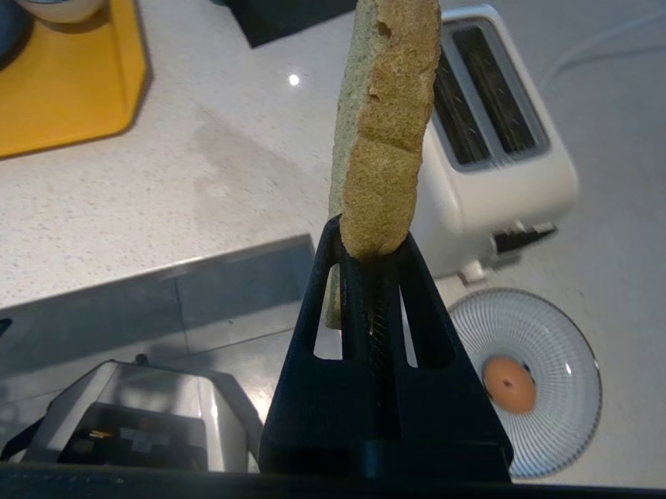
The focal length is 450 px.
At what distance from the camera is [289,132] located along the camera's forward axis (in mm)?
544

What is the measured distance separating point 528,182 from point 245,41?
407 millimetres

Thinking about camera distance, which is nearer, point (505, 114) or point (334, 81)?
point (505, 114)

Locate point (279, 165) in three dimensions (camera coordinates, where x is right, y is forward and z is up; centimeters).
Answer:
(-6.4, 53.0, 9.9)

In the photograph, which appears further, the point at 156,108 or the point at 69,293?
the point at 156,108

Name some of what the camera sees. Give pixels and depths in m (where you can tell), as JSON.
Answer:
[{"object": "egg", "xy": [508, 384], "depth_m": 0.430}, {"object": "bread", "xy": [385, 118]}, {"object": "white toaster", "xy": [493, 159], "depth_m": 0.369}, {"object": "striped plate", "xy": [562, 333], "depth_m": 0.477}]

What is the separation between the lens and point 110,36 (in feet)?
1.848

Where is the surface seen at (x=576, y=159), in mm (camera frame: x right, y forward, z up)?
(306, 569, 114)

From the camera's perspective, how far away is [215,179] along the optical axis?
1.698 feet

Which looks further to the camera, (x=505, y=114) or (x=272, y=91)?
(x=272, y=91)

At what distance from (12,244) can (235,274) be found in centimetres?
86.8

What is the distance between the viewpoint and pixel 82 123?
52.3 centimetres

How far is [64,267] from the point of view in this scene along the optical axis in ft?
1.551

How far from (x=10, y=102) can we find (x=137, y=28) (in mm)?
175

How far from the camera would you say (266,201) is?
515mm

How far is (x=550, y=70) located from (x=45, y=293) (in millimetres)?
678

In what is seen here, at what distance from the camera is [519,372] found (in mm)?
437

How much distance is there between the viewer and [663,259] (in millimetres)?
539
